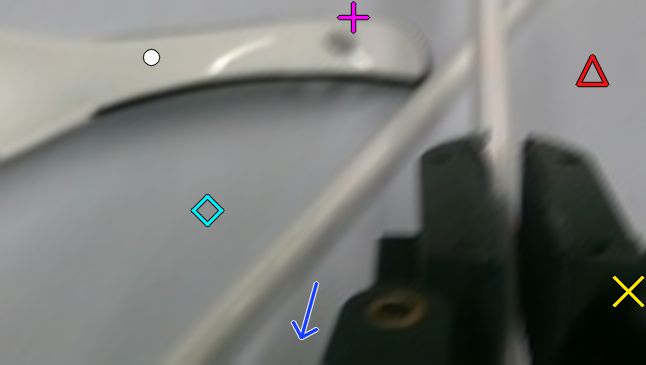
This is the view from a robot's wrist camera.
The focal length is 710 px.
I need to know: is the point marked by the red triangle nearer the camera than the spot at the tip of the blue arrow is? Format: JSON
{"result": false}
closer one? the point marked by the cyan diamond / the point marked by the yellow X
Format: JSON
{"result": "point marked by the yellow X"}
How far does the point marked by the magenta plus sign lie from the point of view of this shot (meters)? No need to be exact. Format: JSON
{"result_m": 0.16}
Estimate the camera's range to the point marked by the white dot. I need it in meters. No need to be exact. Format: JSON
{"result_m": 0.15}
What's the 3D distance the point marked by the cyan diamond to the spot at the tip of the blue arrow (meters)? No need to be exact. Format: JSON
{"result_m": 0.03}
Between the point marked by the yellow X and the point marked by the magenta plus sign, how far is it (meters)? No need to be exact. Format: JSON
{"result_m": 0.11}
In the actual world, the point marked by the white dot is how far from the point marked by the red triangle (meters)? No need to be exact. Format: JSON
{"result_m": 0.10}
